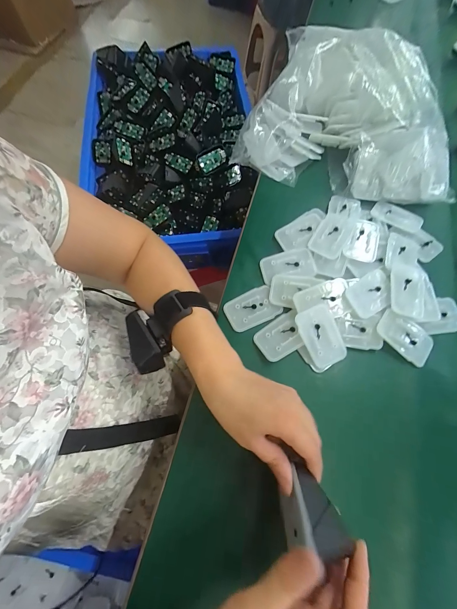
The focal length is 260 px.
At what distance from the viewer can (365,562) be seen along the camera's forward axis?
0.186 meters

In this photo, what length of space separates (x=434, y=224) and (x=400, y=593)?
46.0 centimetres

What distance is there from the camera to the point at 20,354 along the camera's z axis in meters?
0.190

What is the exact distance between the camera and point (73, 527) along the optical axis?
0.277 meters

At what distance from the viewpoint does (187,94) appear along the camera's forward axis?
2.070 feet

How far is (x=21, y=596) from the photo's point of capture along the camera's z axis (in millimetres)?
420

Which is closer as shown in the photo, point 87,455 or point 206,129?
point 87,455

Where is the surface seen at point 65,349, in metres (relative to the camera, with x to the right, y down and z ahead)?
(-0.132, 0.037, 0.210)

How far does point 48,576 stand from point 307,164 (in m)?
0.805

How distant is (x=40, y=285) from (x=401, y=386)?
14.34 inches

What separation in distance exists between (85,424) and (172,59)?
82.2 centimetres

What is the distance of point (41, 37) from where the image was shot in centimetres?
135.8

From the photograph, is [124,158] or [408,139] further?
[124,158]

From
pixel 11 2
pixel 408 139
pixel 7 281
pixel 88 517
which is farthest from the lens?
pixel 11 2

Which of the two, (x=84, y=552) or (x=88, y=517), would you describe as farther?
(x=84, y=552)

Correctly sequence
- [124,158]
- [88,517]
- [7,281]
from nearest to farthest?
[7,281]
[88,517]
[124,158]

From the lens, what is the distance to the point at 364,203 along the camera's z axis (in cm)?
38.9

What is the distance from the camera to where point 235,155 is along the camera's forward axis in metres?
0.410

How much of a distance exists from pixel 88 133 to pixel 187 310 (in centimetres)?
59.1

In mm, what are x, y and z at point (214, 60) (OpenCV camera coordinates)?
(-35, -615, 662)

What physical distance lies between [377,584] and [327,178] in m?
0.481

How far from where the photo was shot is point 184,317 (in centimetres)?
25.8

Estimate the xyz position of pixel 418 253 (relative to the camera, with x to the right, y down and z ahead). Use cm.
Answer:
(25.6, -6.9, 35.2)
